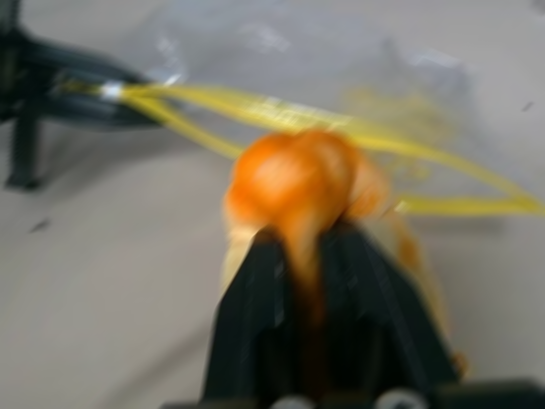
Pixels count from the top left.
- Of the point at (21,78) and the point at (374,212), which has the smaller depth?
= point at (374,212)
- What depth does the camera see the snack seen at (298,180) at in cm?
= 8.1
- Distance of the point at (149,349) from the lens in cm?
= 12.7
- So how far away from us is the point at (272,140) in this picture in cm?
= 9.0
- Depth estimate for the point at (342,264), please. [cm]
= 7.0
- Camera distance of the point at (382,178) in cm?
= 9.8
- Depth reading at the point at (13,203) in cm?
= 17.9
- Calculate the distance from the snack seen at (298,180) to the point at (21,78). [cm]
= 16.3
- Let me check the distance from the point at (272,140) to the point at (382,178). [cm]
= 3.3
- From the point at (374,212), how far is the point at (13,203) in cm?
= 18.3
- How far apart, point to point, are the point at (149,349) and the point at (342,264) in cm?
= 9.2
